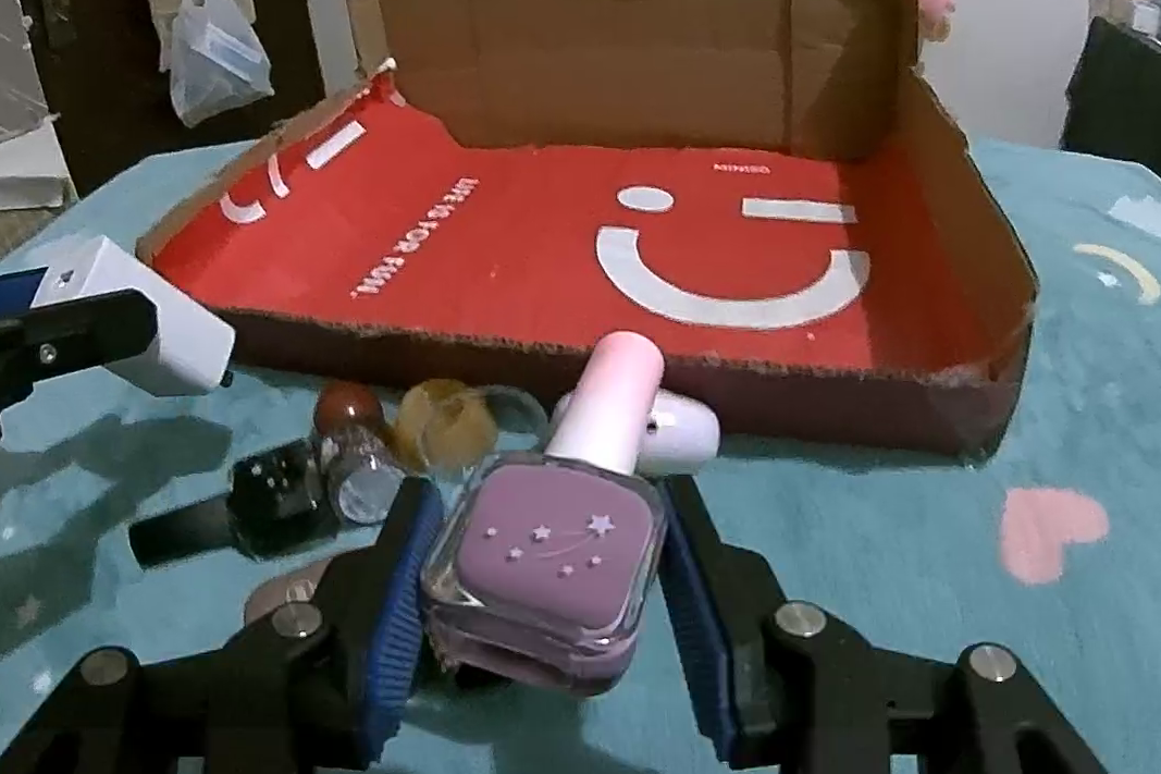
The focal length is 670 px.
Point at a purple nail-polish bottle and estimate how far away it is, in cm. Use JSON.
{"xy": [539, 569], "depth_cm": 9.5}
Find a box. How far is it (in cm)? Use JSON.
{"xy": [702, 147], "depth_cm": 42.0}
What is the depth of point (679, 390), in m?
0.206
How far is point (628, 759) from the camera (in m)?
0.136
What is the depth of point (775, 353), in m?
0.250
